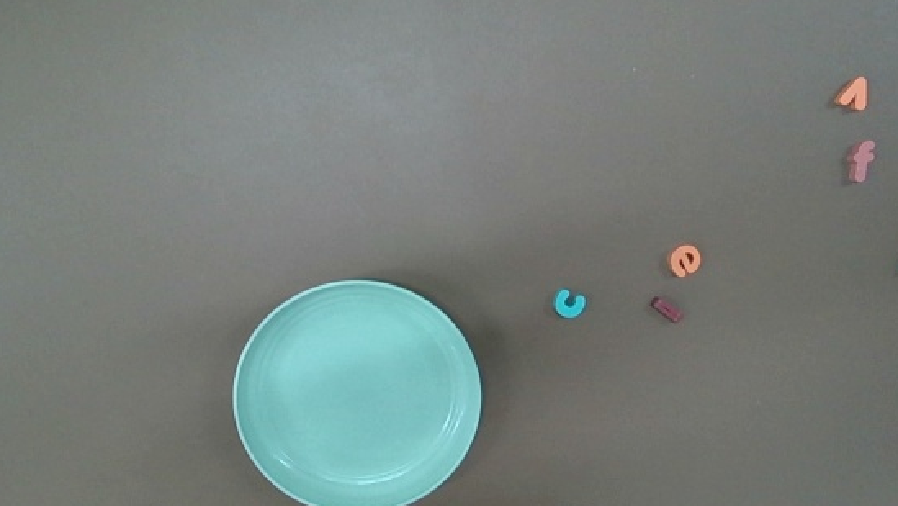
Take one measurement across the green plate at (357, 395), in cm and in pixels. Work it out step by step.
Real size ≈ 19.6 cm
Edges: (234, 397), (480, 397)
Size in the image = 480 - 234 = 246 px
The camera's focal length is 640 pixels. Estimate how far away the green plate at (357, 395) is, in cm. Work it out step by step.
Depth = focal length × real size / size in the image = 640 × 19.6 / 246 = 51.0 cm
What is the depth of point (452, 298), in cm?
52.1
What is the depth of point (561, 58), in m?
0.49
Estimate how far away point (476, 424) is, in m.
0.51
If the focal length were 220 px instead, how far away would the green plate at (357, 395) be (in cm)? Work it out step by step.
Depth = focal length × real size / size in the image = 220 × 19.6 / 246 = 17.5 cm
